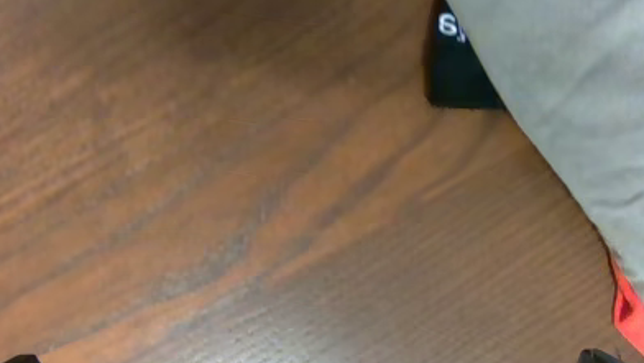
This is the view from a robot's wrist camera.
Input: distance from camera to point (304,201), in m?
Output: 0.230 m
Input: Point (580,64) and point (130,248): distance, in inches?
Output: 7.9 in
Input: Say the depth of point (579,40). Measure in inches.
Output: 8.6 in
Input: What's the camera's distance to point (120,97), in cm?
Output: 22.6 cm
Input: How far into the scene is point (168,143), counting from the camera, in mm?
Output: 227 mm
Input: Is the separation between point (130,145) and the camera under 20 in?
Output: yes
